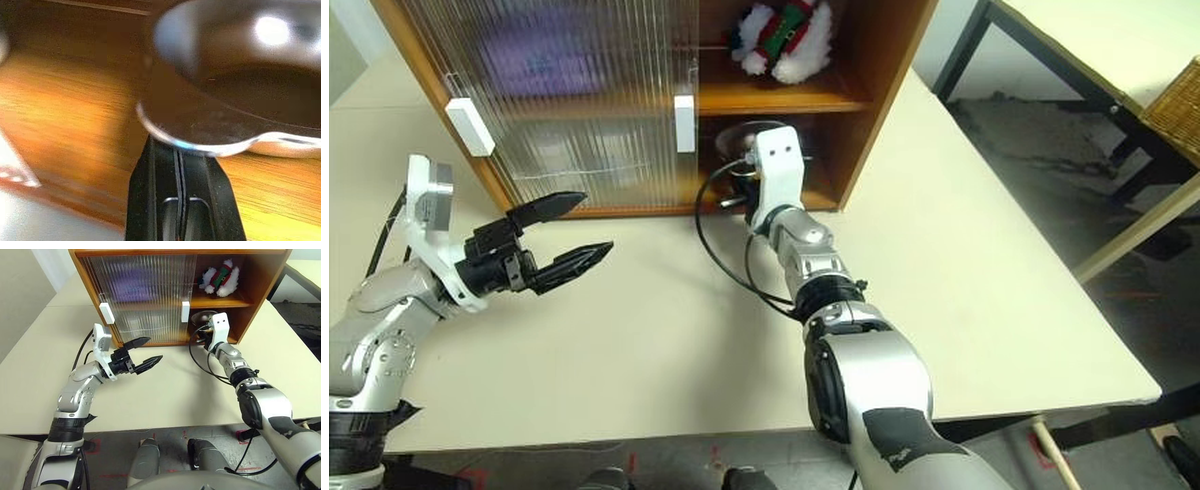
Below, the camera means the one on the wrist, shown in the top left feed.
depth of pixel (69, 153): 155 mm.
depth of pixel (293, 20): 186 mm.
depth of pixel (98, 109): 178 mm.
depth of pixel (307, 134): 77 mm.
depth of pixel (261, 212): 127 mm.
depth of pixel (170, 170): 80 mm.
